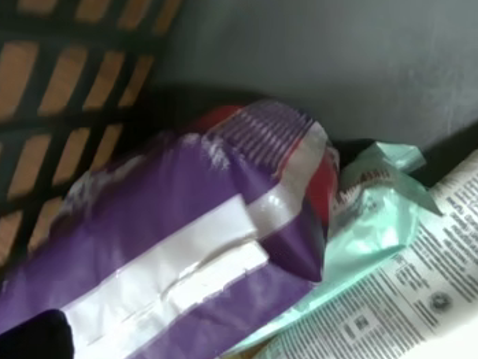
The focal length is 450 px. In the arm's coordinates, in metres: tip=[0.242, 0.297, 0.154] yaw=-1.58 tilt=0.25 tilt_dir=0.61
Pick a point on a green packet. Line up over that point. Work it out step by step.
Green packet: at (385, 199)
Spot straight below the gripper: (295, 300)
Error right in the picture ≈ 0.024 m
Error up in the picture ≈ 0.011 m
Picture right, in the arm's axes = (cos(yaw), sin(yaw)) = (cos(-1.58), sin(-1.58)) = (-0.009, -1.000)
Picture up, in the arm's axes = (-sin(yaw), cos(yaw)) = (1.000, -0.009)
Move = error right × picture right + error up × picture up = 0.024 × (-0.009, -1.000) + 0.011 × (1.000, -0.009) = (0.011, -0.024) m
New position = tip + move = (0.242, 0.297) + (0.011, -0.024) = (0.253, 0.273) m
Distance to move = √(0.011² + (-0.024)²) = 0.026 m
Lined up already (within 0.02 m)? 0.026 ≥ 0.02, so no
